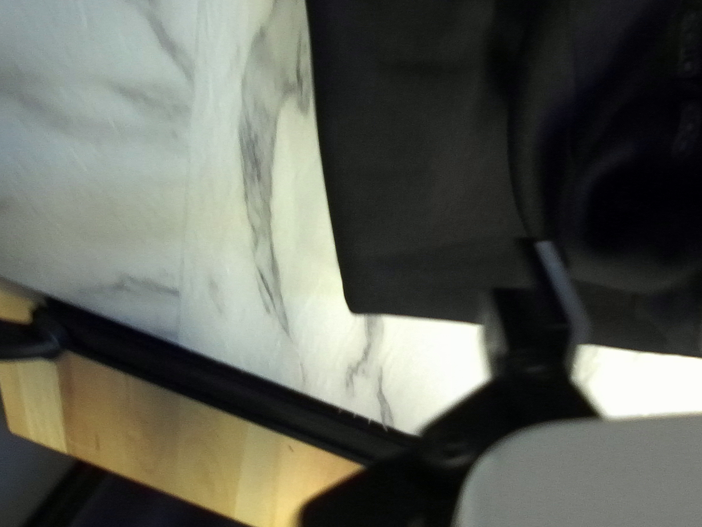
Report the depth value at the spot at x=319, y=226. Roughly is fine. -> 11in from the camera.
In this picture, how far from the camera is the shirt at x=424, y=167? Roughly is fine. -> Its depth is about 9in.
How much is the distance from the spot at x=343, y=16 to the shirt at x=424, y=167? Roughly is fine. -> roughly 2in
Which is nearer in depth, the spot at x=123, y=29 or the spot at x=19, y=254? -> Closer: the spot at x=123, y=29
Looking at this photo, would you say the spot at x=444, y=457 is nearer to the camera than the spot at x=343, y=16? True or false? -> True.
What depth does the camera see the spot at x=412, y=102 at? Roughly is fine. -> Roughly 8in from the viewpoint.
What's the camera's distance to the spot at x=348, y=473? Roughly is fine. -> I'd say 15in.
